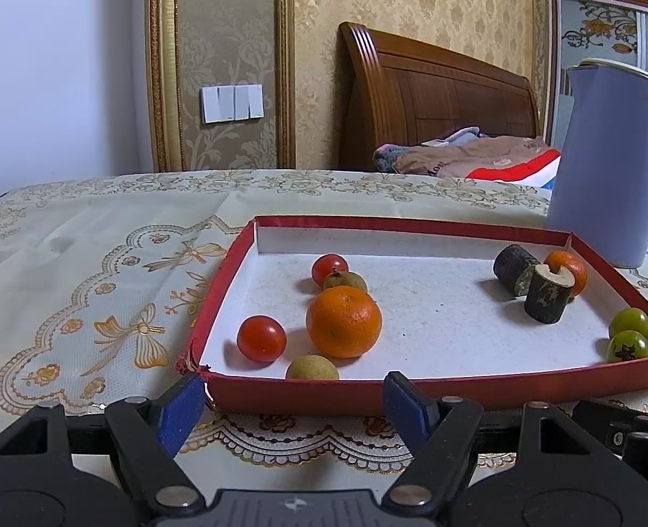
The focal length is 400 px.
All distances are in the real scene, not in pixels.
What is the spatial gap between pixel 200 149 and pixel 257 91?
0.708ft

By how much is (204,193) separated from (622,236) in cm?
53.3

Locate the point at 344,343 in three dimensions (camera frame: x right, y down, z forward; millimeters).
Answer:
(12, 45, 220)

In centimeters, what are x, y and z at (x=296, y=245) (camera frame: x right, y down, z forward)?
(-2.4, -1.6, 34.7)

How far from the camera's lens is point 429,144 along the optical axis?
4.531 ft

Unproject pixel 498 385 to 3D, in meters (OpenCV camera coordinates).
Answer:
(0.085, 0.057, 0.173)

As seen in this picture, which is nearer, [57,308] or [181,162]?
[57,308]

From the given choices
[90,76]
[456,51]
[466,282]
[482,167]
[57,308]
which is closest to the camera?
[57,308]

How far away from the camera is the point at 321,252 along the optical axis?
0.351 metres

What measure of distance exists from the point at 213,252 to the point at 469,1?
6.563ft

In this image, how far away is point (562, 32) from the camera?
2.679 metres

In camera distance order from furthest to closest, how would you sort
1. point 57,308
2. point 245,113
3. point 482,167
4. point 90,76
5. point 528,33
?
point 528,33 → point 482,167 → point 245,113 → point 90,76 → point 57,308

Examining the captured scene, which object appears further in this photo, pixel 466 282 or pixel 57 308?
pixel 466 282

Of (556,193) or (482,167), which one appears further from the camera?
(482,167)

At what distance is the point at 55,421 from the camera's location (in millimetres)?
74

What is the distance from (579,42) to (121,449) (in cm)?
401.2

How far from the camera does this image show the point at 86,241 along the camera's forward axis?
374 mm

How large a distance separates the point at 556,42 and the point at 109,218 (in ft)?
12.601

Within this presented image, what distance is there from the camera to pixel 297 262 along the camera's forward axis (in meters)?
0.338

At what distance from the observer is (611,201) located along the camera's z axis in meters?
0.363

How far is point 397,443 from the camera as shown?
0.583ft

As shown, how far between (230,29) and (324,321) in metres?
0.908

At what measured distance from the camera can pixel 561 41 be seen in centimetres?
272.3
